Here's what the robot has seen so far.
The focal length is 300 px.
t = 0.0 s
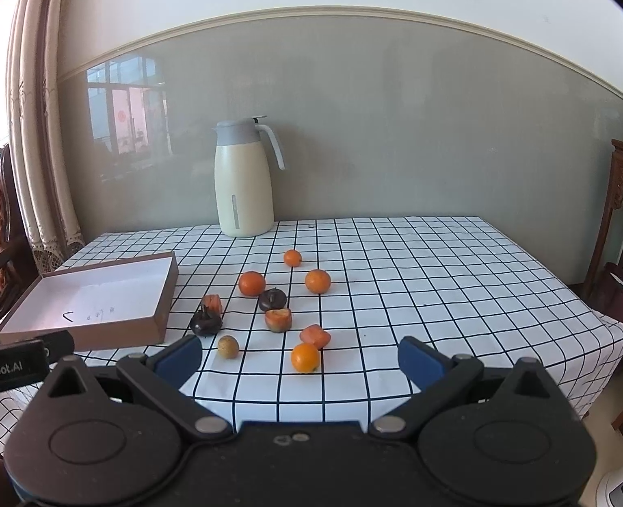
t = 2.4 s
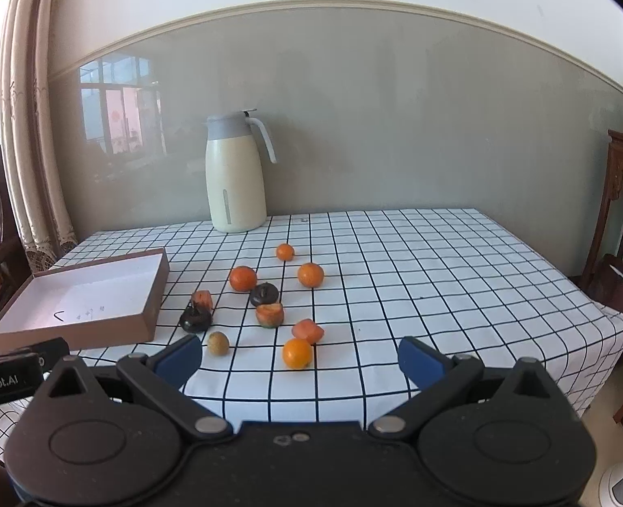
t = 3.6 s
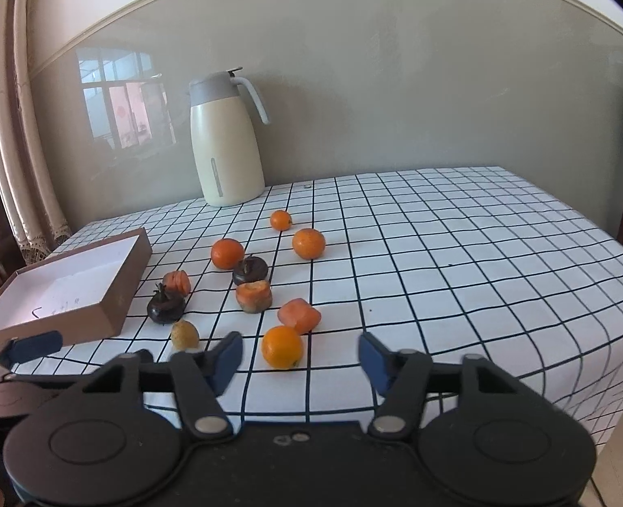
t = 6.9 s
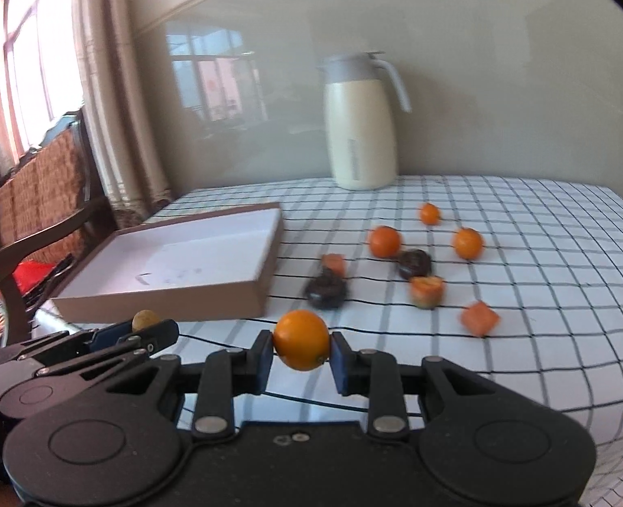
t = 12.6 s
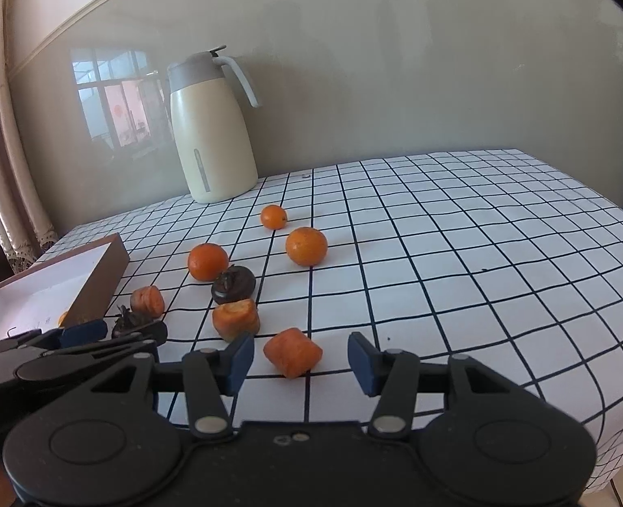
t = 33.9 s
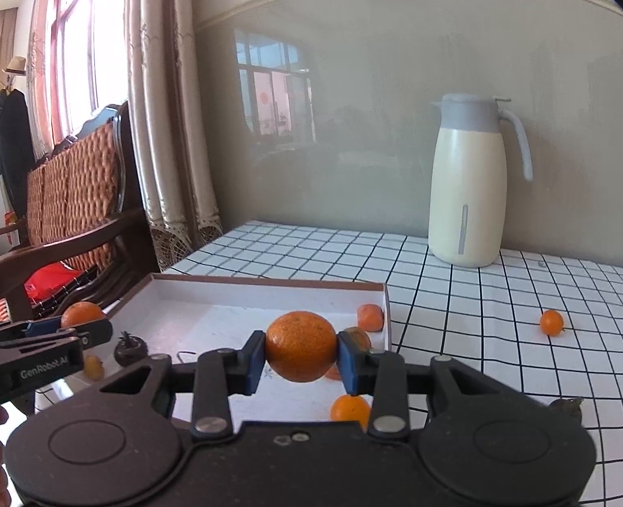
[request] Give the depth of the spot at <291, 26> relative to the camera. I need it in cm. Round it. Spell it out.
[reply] Fifty-one centimetres
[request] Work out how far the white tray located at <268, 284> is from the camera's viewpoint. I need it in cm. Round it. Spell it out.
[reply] Thirty-seven centimetres
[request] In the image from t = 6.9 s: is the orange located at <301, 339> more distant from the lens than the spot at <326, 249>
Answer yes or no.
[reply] No
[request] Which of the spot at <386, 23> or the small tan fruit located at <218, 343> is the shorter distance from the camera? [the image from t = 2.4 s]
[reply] The small tan fruit located at <218, 343>
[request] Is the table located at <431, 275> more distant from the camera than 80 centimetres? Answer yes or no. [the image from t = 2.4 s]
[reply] No
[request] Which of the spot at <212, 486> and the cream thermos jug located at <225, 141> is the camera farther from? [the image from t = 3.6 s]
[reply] The cream thermos jug located at <225, 141>
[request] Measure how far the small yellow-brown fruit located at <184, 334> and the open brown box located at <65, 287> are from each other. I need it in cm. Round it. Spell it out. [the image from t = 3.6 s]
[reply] Thirty-four centimetres
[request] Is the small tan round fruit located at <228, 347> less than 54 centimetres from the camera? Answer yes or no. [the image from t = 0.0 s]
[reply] Yes
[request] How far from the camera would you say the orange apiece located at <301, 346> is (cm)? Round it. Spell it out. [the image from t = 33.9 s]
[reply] Twelve centimetres
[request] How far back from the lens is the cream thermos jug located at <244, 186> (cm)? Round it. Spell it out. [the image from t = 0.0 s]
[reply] Sixty-four centimetres
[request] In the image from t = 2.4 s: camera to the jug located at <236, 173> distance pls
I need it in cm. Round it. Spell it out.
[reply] Sixty-two centimetres
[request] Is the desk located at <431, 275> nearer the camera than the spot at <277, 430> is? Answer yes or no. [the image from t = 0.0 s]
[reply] No
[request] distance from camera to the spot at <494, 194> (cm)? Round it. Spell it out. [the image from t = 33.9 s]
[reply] Thirty-nine centimetres
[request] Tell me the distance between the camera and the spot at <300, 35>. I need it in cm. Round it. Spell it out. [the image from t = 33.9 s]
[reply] Fifty-two centimetres
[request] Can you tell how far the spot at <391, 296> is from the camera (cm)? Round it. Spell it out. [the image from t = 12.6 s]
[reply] Twenty-three centimetres
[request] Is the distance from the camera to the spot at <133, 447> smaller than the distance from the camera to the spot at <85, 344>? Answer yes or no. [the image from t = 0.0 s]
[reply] Yes
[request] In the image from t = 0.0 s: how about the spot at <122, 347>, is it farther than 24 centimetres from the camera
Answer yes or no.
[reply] Yes
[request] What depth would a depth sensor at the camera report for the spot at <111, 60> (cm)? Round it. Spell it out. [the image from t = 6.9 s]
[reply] Fifty-eight centimetres
